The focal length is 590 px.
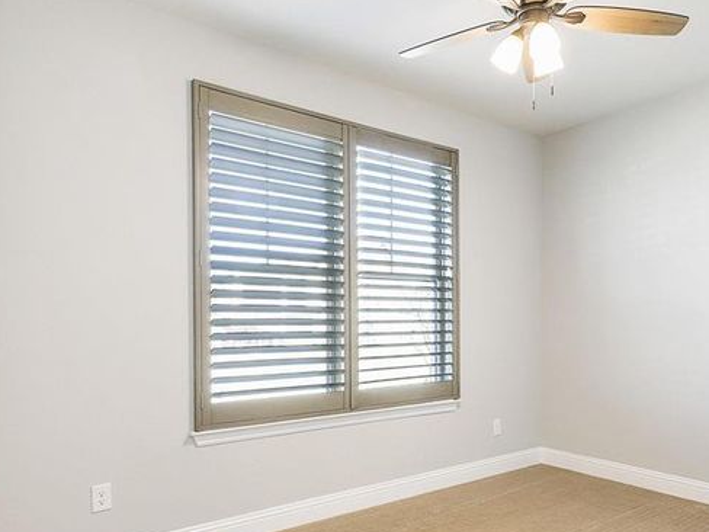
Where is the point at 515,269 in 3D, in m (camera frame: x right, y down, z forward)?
(1.28, 0.03, 4.56)

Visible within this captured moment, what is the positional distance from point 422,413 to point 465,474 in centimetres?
61

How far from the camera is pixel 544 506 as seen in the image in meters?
3.47

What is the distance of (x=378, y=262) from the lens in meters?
3.82

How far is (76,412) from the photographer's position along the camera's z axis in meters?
2.77

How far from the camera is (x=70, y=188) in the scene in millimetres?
2845

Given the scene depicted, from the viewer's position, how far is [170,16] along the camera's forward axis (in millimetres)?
3174

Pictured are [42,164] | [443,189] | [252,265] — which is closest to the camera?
[42,164]

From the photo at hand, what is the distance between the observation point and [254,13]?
3117 mm

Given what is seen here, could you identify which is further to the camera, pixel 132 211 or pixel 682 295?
pixel 682 295

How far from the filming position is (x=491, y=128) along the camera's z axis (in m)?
4.52

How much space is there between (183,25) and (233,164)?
0.71 m

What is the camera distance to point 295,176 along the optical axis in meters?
3.49

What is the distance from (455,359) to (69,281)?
2465 mm

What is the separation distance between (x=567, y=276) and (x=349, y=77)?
223cm

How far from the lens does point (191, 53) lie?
3216mm

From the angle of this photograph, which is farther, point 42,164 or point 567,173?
point 567,173

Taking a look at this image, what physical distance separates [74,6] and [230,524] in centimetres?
259

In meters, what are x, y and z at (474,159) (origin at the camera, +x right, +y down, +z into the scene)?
(0.91, -0.79, 4.38)

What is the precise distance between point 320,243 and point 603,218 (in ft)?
7.20

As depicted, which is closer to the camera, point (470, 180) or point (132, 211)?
point (132, 211)

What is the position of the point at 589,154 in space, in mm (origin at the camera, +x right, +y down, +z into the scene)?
(1807, -848, 4403)

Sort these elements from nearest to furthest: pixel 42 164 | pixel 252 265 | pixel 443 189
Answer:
pixel 42 164 < pixel 252 265 < pixel 443 189
